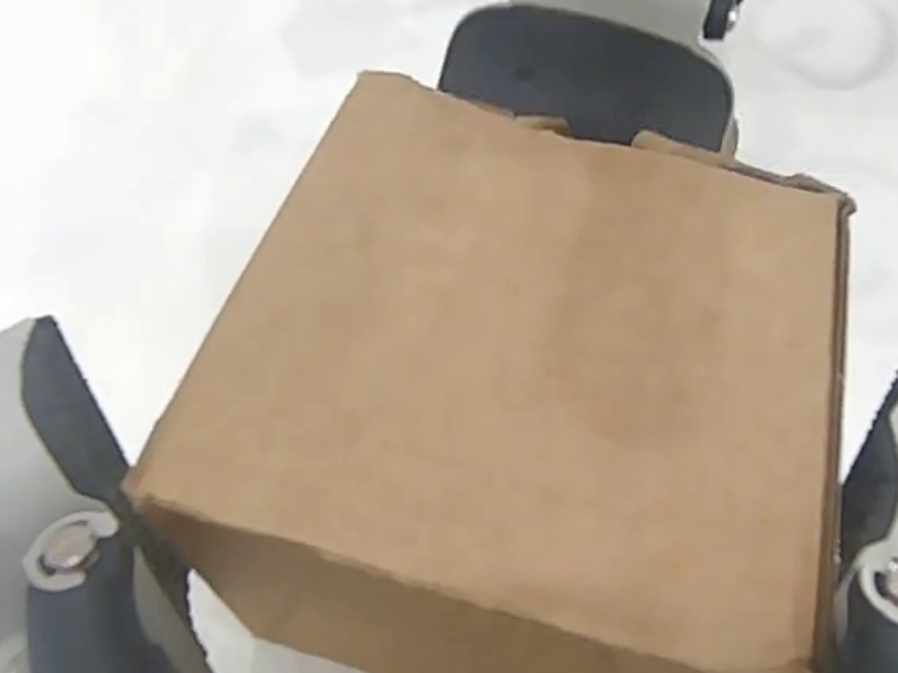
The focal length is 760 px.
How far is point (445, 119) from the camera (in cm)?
12.3
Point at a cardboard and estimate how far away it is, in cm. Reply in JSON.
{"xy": [506, 423], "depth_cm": 9.2}
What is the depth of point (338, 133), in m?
0.120
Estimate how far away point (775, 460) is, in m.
0.094
